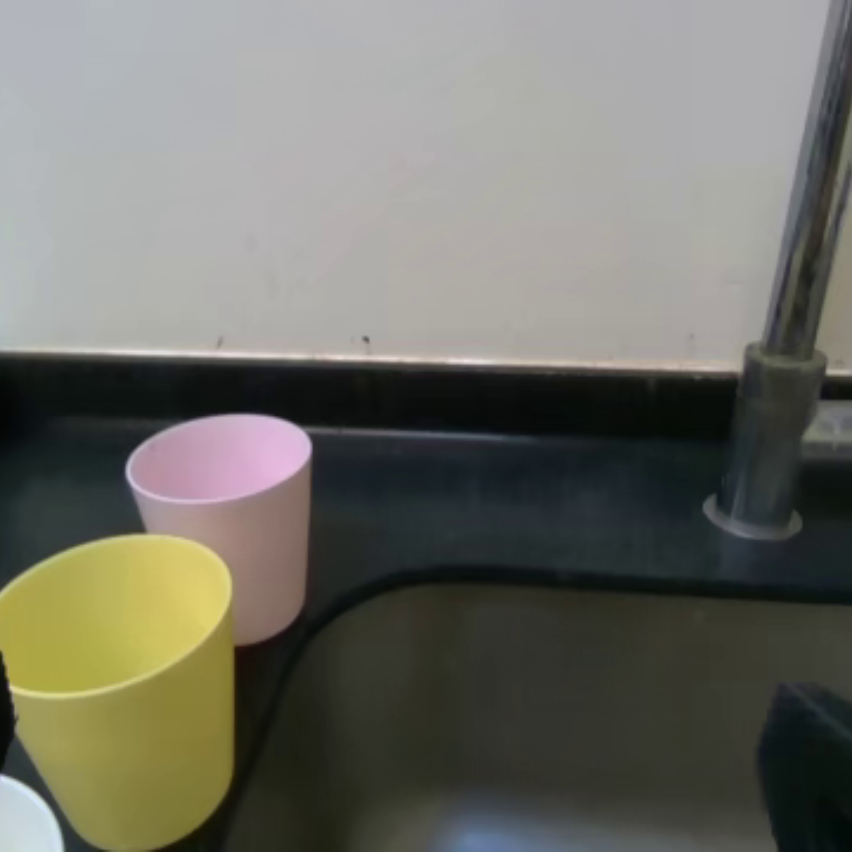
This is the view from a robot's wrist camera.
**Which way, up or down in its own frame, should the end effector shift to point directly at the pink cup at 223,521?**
In the tool frame, pointing straight at the pink cup at 223,521 requires the gripper to move down.

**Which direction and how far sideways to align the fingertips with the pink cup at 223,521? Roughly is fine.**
The off-center distance of the pink cup at 223,521 from the gripper centerline is 66 millimetres to the left.

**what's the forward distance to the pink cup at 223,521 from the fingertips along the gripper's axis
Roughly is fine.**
In the gripper's forward direction, the gap from the tips to the pink cup at 223,521 measures 173 millimetres.

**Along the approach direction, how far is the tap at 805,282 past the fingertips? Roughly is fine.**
Looking down the gripper's axis, the fingertips are behind the tap at 805,282 by 284 millimetres.

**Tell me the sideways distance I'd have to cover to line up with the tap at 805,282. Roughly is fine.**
Measured left/right from the fingertips, the tap at 805,282 sits 193 millimetres to the right.

